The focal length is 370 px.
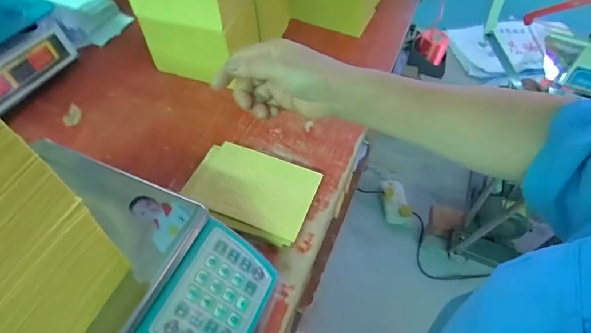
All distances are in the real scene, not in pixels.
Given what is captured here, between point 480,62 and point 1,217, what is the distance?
2.47 meters

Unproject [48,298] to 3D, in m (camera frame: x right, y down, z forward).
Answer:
(-0.182, 0.097, 0.273)

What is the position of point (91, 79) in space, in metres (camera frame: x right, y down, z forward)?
(-0.357, -0.152, 0.647)

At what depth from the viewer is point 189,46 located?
60.7 cm

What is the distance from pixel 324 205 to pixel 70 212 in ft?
1.07

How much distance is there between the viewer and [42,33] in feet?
1.96

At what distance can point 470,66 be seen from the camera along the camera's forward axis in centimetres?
223.5

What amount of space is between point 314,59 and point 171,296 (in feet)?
0.87

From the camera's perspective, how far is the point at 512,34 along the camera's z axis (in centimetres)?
240.4

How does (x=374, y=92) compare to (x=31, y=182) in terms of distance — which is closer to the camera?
(x=31, y=182)

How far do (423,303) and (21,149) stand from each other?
53.42 inches

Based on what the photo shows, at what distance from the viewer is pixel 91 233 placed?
29.2 centimetres

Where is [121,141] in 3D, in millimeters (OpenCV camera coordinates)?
(-266, -39, 567)

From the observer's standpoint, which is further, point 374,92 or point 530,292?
point 374,92

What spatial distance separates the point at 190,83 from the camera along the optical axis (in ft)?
2.13

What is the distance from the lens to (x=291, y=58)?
356mm

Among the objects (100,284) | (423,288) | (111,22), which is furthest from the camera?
(423,288)

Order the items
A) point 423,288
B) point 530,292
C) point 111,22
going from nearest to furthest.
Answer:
point 530,292, point 111,22, point 423,288

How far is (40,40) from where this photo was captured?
588mm

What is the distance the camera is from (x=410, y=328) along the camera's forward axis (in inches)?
50.83

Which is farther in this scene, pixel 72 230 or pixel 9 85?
pixel 9 85

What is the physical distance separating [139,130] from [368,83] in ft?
1.25

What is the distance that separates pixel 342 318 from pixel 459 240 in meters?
0.48
